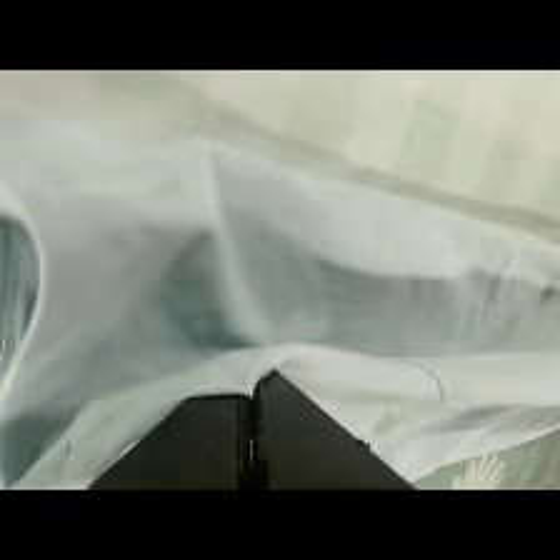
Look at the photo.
Input: Does the spot at pixel x=296, y=93 or the spot at pixel x=121, y=156 sit farther from the camera? Reply in plain English.
Output: That's the spot at pixel x=296, y=93.
Input: How far away from the viewer does the spot at pixel x=268, y=183 sit? A rough figure will do. Reply in plain English.
Output: Depth: 251 mm.
Input: Give me the range from the camera to the spot at pixel x=98, y=138. A rough figure will do. Reply in plain English.
Output: Somewhere near 198 mm.
Input: What distance is the spot at pixel x=453, y=131 from the camera at? A rough figure will do. Reply in plain English.
Output: Somewhere near 315 mm.
Input: Is distance camera to the spot at pixel x=246, y=191 smaller than 130 mm? Yes or no?
Output: No
Input: What's the range from the camera to the spot at pixel x=113, y=158? A rough figure will do. Reply in plain English.
Output: Roughly 204 mm.
